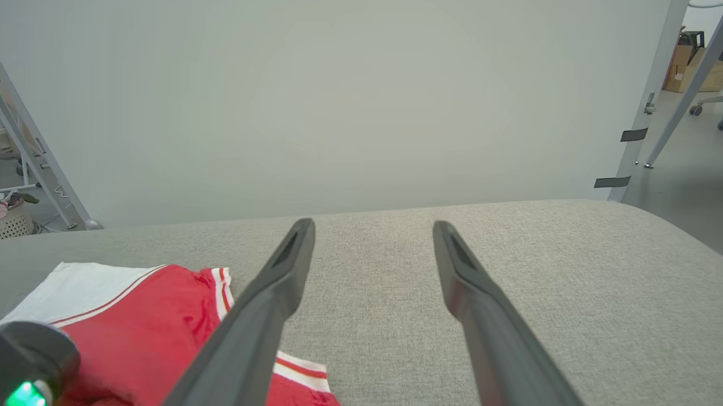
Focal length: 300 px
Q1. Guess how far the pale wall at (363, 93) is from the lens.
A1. 20.1 inches.

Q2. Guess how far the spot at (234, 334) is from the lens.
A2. 2.5 inches.

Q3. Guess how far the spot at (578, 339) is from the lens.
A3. 8.0 inches.

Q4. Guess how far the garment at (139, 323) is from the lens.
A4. 9.1 inches.

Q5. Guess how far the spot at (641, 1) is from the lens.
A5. 16.2 inches.

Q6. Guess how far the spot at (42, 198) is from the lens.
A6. 51.8 inches.

